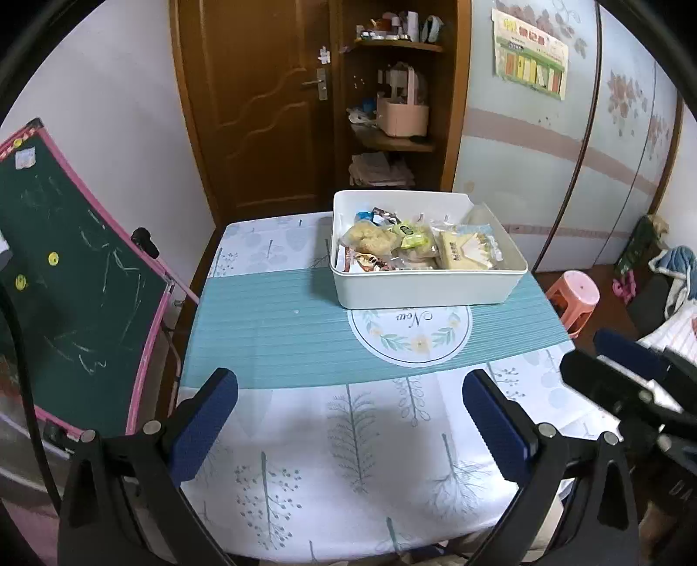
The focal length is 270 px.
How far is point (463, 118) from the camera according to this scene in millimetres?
725

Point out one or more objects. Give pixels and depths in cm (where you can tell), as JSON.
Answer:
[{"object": "counter", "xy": [278, 321], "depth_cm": 41.2}, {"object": "green chalkboard", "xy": [73, 296]}, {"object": "pale puffy snack bag", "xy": [368, 234], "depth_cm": 43.7}, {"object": "white bin", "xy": [429, 290], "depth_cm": 38.3}, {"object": "round floral emblem", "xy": [409, 333], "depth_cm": 39.0}, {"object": "small green packet", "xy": [409, 228], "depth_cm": 46.6}]

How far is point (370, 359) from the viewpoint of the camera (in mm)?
365

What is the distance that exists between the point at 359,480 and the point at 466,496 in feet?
0.437

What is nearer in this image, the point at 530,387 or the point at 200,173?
the point at 530,387

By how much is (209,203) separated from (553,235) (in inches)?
83.71

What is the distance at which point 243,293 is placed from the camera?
1.486 ft

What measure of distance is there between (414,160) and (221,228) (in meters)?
1.325

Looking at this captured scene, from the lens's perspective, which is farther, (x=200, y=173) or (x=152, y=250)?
(x=200, y=173)

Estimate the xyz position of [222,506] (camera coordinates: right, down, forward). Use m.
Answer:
(-0.151, 0.256, 0.224)

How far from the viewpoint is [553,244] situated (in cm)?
123.4

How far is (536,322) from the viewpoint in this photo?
0.391 meters

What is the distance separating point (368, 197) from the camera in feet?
1.701

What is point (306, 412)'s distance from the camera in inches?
12.43

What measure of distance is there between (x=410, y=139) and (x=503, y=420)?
1103mm

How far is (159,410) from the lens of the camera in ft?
2.795

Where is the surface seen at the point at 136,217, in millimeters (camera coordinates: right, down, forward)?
(-869, -325, 822)

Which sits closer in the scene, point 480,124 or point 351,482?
point 351,482
